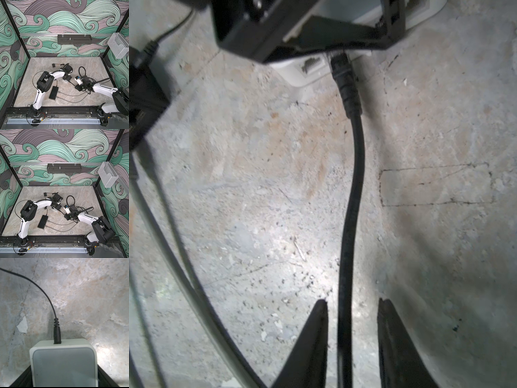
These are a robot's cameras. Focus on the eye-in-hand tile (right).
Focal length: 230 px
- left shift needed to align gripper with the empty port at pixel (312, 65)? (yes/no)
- Yes.
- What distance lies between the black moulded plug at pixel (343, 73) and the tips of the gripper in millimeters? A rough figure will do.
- Close to 106mm.
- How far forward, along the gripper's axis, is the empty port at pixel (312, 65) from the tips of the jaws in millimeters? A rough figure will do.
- That'd be 89mm.
